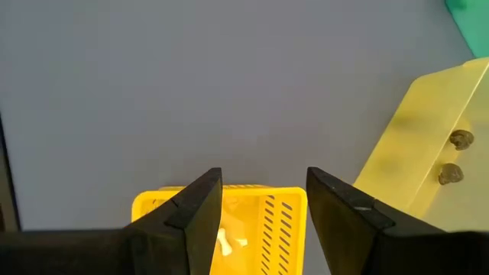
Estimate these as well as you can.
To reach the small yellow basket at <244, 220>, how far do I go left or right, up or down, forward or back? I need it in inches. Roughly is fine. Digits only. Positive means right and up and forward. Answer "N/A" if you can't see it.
(0, -4, 3)
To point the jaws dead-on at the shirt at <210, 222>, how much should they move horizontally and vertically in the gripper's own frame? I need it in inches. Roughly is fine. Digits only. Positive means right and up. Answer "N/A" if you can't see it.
N/A
